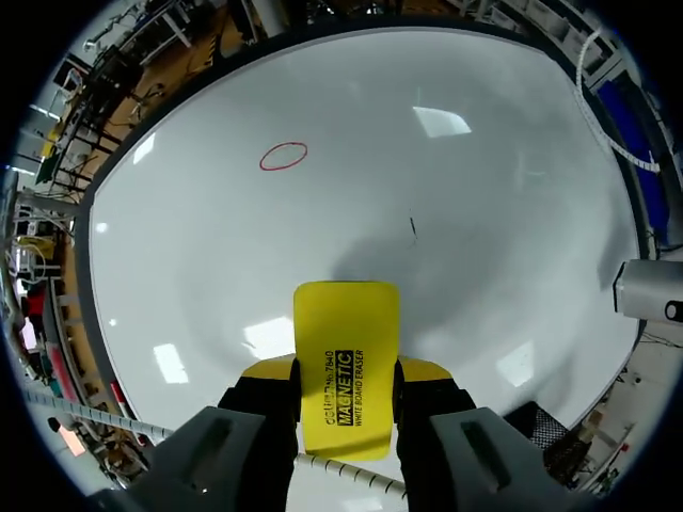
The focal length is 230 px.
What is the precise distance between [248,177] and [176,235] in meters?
0.088

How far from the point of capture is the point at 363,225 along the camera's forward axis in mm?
151

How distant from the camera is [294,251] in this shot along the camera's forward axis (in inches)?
6.05

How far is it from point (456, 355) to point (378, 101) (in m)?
0.211

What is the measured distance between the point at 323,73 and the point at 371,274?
0.628 feet

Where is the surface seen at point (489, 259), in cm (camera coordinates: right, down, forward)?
(10.6, -0.1, 14.4)

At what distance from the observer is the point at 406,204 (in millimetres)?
149

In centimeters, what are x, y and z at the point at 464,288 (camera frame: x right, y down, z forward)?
(8.4, 2.0, 14.5)

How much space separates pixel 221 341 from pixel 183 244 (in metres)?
0.091

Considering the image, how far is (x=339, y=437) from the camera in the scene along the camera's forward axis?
0.084 meters

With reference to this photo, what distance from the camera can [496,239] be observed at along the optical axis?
0.144m

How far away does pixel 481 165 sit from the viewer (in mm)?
146

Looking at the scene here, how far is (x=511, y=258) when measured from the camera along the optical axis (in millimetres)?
142

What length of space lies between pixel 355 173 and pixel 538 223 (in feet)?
0.534

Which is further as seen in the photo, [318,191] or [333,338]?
[318,191]

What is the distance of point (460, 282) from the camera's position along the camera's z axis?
0.145 meters

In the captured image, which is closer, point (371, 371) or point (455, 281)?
point (371, 371)

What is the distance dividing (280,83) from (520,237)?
0.838ft

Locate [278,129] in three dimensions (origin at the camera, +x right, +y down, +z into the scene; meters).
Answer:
(-0.057, -0.109, 0.158)

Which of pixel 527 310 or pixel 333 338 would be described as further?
pixel 527 310

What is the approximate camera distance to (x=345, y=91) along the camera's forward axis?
0.155 metres
